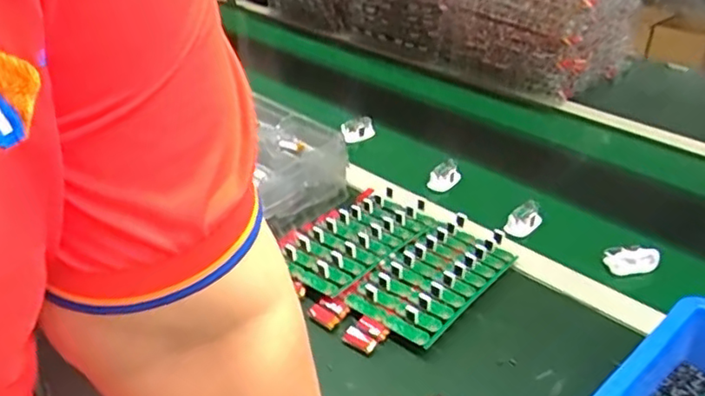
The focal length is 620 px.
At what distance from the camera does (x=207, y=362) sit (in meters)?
0.27

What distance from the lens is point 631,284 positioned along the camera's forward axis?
0.73 m

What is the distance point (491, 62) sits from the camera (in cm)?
115.4

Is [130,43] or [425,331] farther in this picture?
[425,331]

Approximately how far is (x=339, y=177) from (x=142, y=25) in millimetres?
611

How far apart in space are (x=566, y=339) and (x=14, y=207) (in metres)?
0.55

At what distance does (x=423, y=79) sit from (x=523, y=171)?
0.35m

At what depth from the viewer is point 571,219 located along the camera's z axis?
79.3 centimetres

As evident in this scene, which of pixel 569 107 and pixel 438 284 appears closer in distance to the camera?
pixel 438 284

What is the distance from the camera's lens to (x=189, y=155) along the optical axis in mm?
220

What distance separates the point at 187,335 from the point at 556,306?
483 millimetres

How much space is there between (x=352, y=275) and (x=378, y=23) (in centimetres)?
81.4

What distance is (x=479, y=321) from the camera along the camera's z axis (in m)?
0.63

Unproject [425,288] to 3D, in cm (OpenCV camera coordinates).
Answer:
(7.5, 9.3, 63.7)

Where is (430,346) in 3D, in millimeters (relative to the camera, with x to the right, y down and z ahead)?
(74, 140, 591)

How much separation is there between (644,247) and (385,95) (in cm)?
78.7

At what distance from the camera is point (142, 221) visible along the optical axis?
8.53 inches

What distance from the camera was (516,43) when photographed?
1126mm

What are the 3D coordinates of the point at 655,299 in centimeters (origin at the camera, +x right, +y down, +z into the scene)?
(35.2, 11.8, 72.7)

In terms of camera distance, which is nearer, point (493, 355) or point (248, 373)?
point (248, 373)

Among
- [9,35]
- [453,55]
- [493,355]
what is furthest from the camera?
[453,55]

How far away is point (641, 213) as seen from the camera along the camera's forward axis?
36.76 inches

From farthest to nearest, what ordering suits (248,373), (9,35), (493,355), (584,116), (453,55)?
(453,55) → (584,116) → (493,355) → (248,373) → (9,35)
